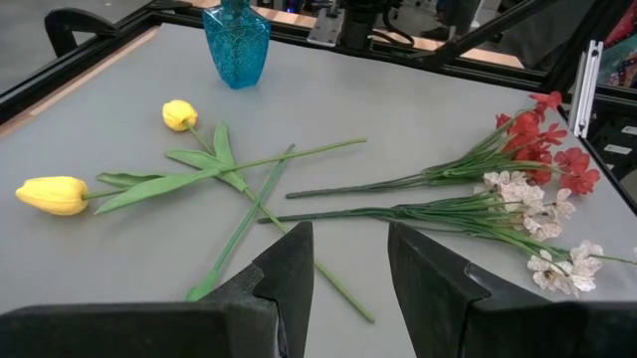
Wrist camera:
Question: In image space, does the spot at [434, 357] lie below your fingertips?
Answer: Yes.

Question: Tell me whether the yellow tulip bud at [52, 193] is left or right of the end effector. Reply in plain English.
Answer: It's left for the yellow tulip bud at [52, 193].

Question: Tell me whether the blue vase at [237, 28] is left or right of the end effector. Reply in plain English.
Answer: It's left for the blue vase at [237, 28].

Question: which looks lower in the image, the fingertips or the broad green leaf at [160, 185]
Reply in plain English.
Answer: In the image, the fingertips appear lower than the broad green leaf at [160, 185].

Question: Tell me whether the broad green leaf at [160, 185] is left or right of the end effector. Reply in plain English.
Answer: It's left for the broad green leaf at [160, 185].

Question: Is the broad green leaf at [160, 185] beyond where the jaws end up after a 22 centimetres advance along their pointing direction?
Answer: no

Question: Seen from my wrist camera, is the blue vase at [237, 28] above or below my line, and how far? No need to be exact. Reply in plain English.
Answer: Offset is 10 centimetres up.

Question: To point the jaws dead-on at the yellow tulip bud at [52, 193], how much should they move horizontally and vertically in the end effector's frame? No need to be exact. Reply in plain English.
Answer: It's 23 centimetres left and 4 centimetres down in the gripper's frame.

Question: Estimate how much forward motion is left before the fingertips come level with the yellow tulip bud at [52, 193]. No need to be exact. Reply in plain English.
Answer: 14 centimetres in the pointing direction.

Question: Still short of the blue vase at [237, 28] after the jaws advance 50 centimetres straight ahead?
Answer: no

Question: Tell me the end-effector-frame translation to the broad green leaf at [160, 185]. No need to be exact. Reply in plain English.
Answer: Measured from the fingertips in the end effector's frame, the broad green leaf at [160, 185] lies 16 centimetres left, 5 centimetres down and 18 centimetres forward.

